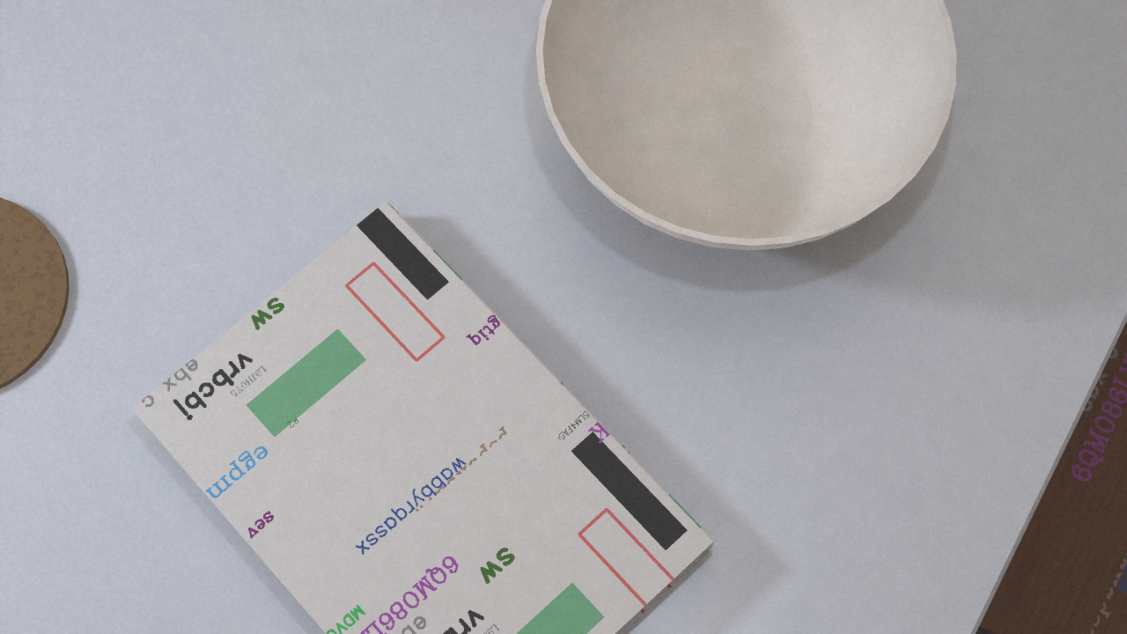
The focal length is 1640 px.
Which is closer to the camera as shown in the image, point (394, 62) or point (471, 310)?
point (471, 310)

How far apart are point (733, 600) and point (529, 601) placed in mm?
90

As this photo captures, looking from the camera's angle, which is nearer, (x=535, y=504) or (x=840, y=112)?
(x=535, y=504)

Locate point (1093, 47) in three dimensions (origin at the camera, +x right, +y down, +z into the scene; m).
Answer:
(0.257, -0.131, 0.798)

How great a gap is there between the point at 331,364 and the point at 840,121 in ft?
0.868

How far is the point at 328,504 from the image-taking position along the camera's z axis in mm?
703

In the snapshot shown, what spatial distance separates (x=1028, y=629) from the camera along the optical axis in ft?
4.968

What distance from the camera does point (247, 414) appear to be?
2.351ft

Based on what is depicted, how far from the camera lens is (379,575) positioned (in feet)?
2.271

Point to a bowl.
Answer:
(747, 108)

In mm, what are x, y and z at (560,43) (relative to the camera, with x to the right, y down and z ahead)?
(-1, -125, 749)

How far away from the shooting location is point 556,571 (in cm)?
69.2

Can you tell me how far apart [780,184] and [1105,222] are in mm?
152

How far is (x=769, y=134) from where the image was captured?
2.553 ft

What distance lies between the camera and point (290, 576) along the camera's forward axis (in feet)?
2.271

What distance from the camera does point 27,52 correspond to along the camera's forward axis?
2.625 feet

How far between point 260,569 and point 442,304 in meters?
0.140
